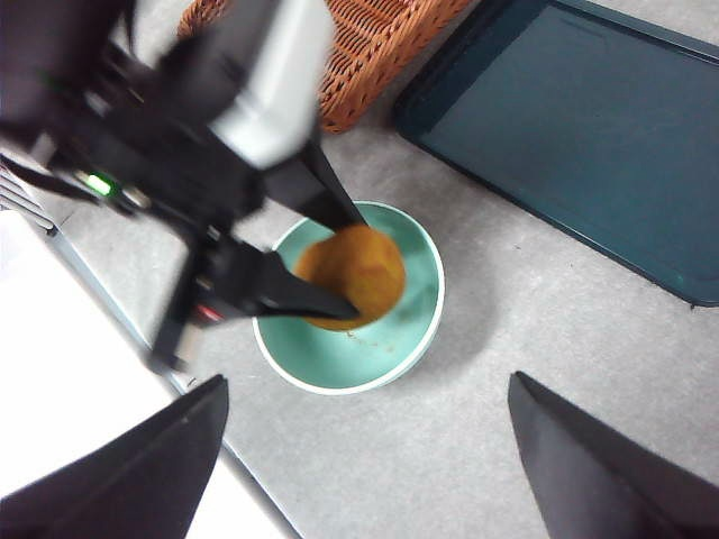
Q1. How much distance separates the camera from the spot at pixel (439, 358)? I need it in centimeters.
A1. 32.3 cm

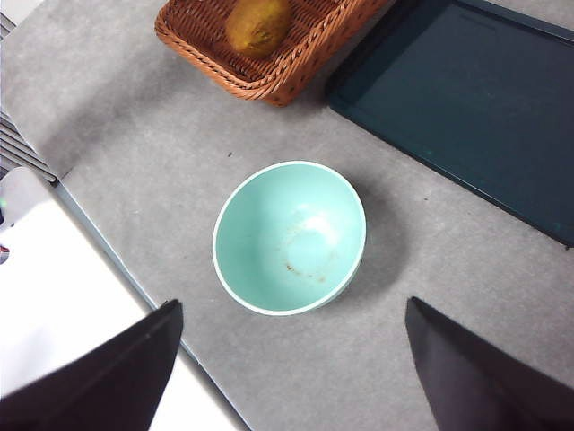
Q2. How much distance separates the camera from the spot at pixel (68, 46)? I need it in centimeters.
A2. 57.2 cm

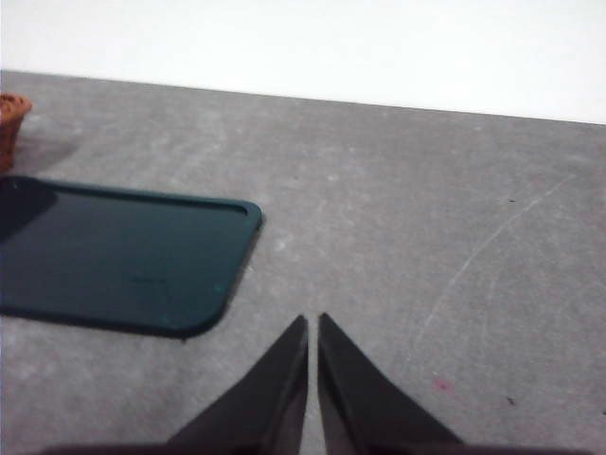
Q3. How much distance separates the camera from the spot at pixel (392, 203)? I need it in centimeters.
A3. 42.5 cm

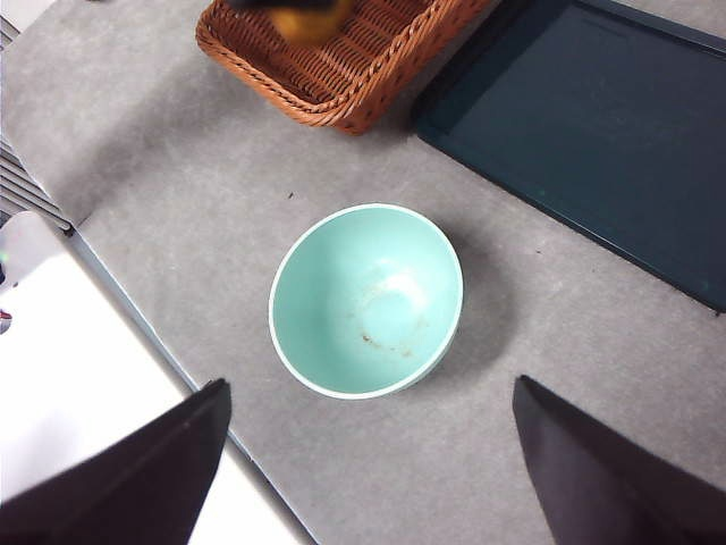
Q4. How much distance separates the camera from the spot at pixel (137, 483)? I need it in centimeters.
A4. 8.2 cm

